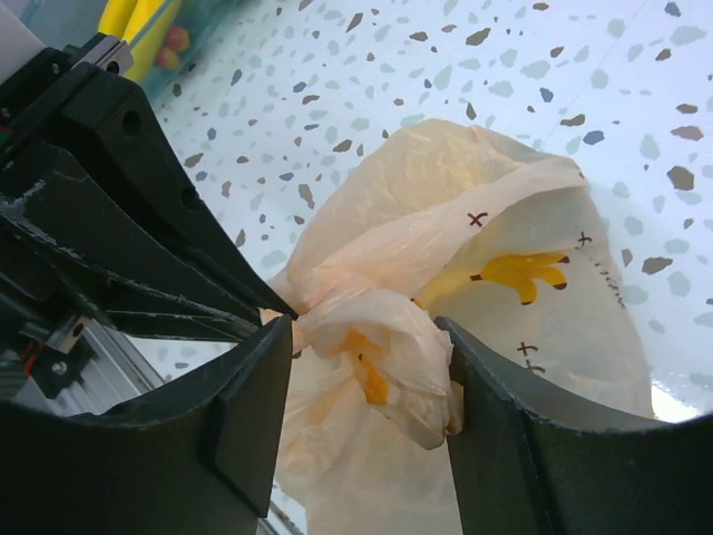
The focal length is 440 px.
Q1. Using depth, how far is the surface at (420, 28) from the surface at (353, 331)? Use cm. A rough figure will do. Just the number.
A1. 40

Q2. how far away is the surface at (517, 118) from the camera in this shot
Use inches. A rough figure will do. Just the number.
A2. 15

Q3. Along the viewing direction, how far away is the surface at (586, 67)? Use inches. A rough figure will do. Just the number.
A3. 15

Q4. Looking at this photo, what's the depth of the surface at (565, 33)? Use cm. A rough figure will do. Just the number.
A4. 39

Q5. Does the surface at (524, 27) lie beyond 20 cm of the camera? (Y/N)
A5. Y

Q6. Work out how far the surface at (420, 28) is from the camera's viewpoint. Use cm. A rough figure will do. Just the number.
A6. 44

